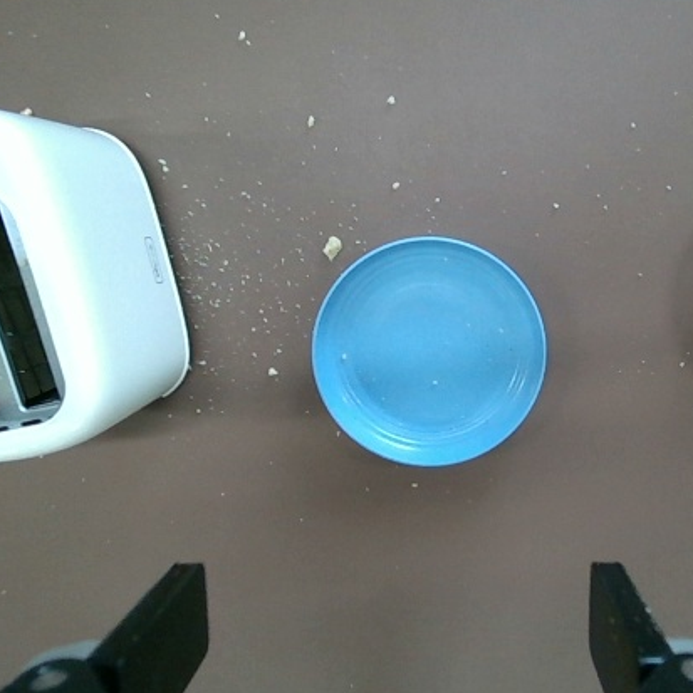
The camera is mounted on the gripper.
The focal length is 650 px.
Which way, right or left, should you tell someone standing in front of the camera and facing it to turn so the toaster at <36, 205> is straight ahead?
Right.
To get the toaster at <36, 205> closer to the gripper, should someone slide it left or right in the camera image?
Right.
